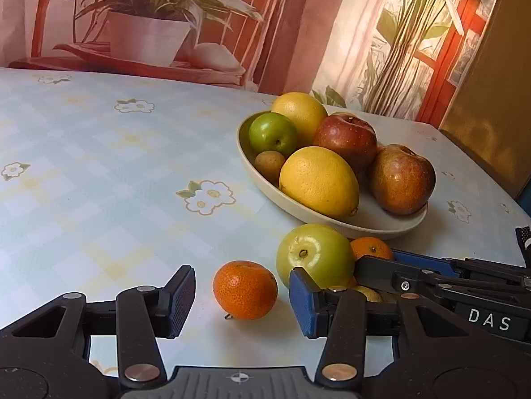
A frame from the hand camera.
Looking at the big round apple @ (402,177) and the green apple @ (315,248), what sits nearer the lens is the green apple.
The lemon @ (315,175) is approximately 6.1 cm in width.
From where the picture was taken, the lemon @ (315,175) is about 23.3 cm away.
